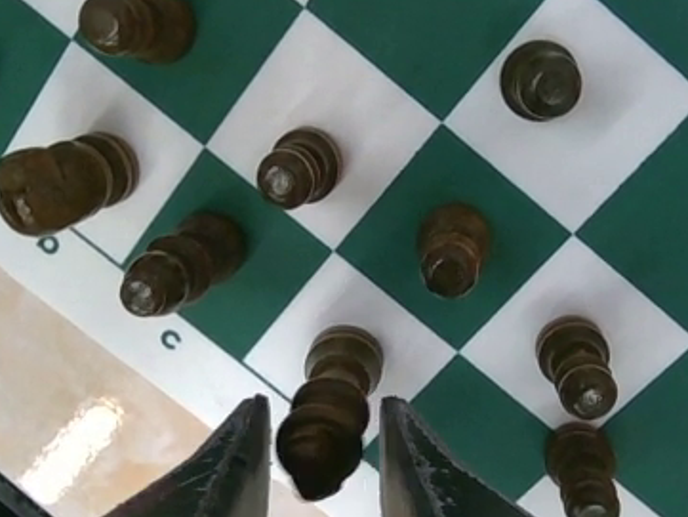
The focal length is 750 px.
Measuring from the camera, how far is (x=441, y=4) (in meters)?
0.154

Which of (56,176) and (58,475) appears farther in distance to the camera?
(58,475)

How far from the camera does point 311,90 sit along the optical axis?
162 millimetres

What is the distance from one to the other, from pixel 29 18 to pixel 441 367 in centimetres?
12.1

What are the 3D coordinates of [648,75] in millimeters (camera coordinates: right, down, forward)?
(61, -36, 151)

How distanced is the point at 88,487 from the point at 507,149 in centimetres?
14.2

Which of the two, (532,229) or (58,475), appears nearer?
(532,229)

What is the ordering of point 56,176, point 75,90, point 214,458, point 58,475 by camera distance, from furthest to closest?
1. point 58,475
2. point 75,90
3. point 56,176
4. point 214,458

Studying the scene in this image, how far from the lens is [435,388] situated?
0.575 ft

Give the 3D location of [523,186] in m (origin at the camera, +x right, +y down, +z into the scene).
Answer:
(0.038, -0.015, 0.160)

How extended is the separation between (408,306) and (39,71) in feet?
0.324

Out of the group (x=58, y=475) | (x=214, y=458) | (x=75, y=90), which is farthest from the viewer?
(x=58, y=475)

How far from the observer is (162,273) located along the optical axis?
0.138 m

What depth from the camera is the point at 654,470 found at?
0.172 m

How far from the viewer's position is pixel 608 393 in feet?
0.469

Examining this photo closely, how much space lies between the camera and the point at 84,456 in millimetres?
199

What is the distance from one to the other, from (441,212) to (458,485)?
0.075 m

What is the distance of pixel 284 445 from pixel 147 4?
0.288 ft

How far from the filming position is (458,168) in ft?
0.530

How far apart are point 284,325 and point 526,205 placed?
0.203 feet

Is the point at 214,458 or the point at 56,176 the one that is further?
the point at 56,176

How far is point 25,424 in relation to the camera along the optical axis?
19.9cm

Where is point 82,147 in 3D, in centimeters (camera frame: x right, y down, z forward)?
(-5.4, -2.3, 15.6)
